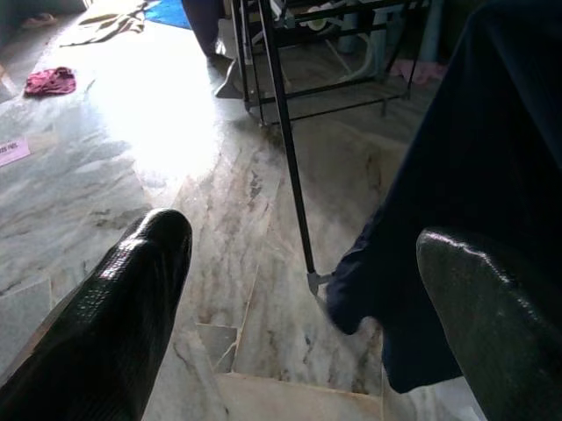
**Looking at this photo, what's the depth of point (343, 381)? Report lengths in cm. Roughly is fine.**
76 cm

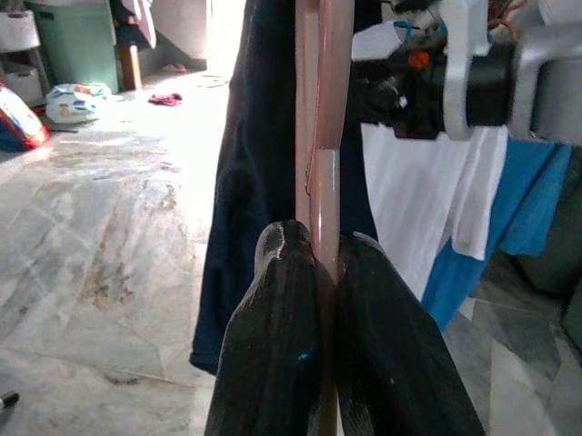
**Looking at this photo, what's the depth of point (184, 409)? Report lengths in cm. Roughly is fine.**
84 cm

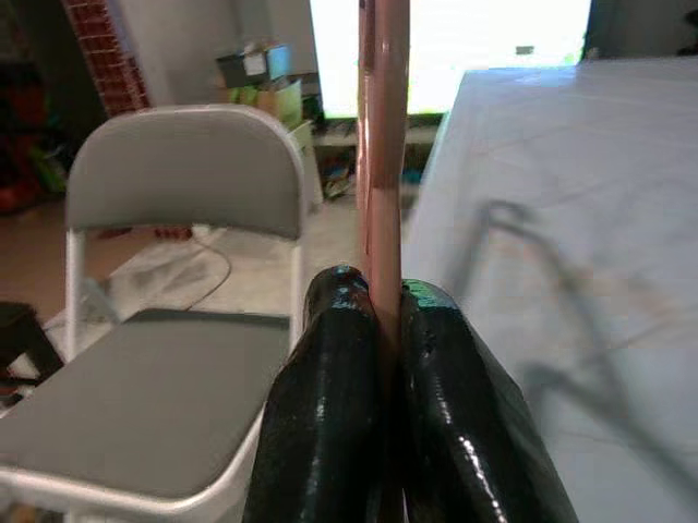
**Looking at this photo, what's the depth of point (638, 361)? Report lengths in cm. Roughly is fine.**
16 cm

